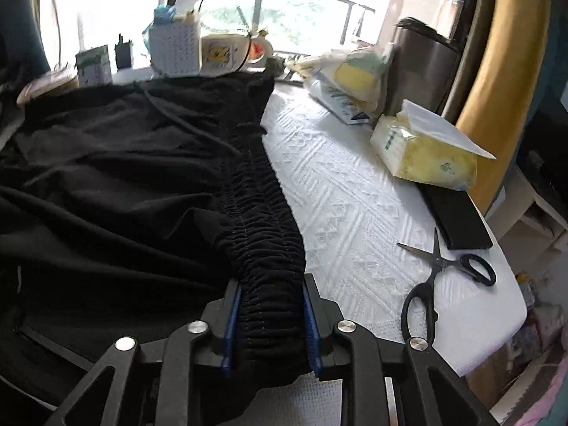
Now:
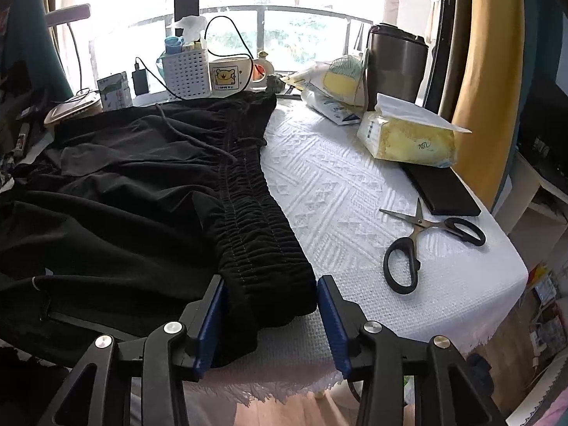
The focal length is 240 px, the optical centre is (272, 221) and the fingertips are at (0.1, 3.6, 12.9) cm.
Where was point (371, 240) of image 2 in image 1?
[389, 286]
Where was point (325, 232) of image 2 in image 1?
[339, 275]
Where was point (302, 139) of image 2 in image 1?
[307, 139]
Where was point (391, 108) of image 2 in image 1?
[420, 121]
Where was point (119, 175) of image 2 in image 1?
[95, 170]
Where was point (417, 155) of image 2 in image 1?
[438, 178]
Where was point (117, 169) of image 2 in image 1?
[92, 161]
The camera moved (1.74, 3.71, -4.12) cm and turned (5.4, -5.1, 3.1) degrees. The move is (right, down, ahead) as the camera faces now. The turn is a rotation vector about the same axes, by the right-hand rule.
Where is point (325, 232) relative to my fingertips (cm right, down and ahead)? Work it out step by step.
Match in image 1: (339, 275)
Lens distortion: small
Without the rotation = (339, 275) rotated by (-5.4, 5.1, -3.1) degrees = (368, 297)
Disparity in y = 297 - 232 = 65 px
Pixels from centre = 297 - 221 = 76 px
Depth = (focal length * move down - pixels from centre * move ahead) / disparity = (240 * 3.71 - 76 * (-4.12)) / 65 = (890.4 - (-313.12)) / 65 = 1203.52 / 65 = 18.5 cm
Right of the camera = (x - centre x) * depth / focal length = (325 - 272) * 18.5 / 240 = 4.1 cm
Down from the camera = (y - centre y) * depth / focal length = (232 - 221) * 18.5 / 240 = 0.8 cm
From the fingertips = (right, down, depth) - fingertips = (4.1, 0.8, 18.5) - (0.1, 3.6, 12.9) = (4.0, -2.8, 5.6) cm
Between the fingers? no
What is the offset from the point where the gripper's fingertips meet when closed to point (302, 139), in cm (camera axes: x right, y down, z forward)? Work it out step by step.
Match in image 1: (307, 139)
Lens distortion: small
Without the rotation = (307, 139) rotated by (-5.4, 5.1, -3.1) degrees = (324, 160)
Disparity in x = 324 - 302 = 22 px
Pixels from centre = 324 - 272 = 52 px
Depth = (focal length * move right - pixels from centre * move ahead) / disparity = (240 * 1.74 - 52 * (-4.12)) / 22 = (417.6 - (-214.24)) / 22 = 631.84 / 22 = 28.7 cm
Right of the camera ~ 3.8 cm
Down from the camera ~ -10.3 cm
From the fingertips = (right, down, depth) - fingertips = (3.8, -10.3, 28.7) - (0.1, 3.6, 12.9) = (3.7, -13.9, 15.8) cm
Between the fingers? no
